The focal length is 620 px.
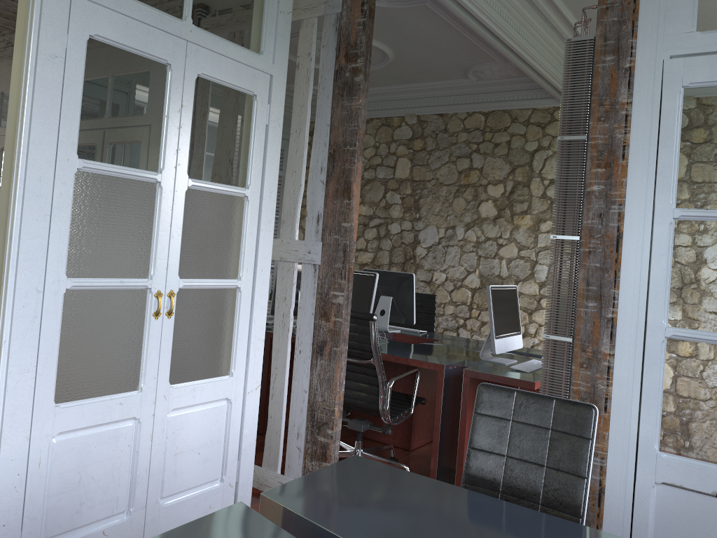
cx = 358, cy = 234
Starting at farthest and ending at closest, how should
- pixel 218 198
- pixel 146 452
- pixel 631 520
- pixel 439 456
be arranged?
pixel 439 456 → pixel 218 198 → pixel 146 452 → pixel 631 520

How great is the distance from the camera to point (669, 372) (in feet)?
7.35

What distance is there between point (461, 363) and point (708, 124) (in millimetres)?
2107

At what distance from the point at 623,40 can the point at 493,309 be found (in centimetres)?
186

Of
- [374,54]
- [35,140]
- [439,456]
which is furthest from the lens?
[374,54]

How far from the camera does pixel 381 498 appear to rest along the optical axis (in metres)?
1.79

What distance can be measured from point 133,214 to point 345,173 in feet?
3.74

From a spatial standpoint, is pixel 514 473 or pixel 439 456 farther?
pixel 439 456

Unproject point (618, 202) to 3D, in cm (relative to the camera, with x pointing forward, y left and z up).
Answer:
(236, -99, 12)

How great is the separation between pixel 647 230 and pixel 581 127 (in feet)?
1.55

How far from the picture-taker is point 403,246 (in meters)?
6.30

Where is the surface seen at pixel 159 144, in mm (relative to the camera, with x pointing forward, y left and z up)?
(2518, 809, 364)

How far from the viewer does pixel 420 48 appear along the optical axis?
492 centimetres

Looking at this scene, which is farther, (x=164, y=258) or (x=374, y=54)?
(x=374, y=54)

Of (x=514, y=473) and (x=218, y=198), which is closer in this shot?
(x=514, y=473)

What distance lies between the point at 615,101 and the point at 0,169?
489 cm

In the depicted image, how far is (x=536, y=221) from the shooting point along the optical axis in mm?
5544

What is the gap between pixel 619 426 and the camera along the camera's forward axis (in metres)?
2.31

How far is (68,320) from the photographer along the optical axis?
2234mm

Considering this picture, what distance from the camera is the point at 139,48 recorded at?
7.88ft

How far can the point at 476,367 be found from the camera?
3.66 metres

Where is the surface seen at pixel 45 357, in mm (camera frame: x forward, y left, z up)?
(2157, 1088, -429)

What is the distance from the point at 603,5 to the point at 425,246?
3.87 meters
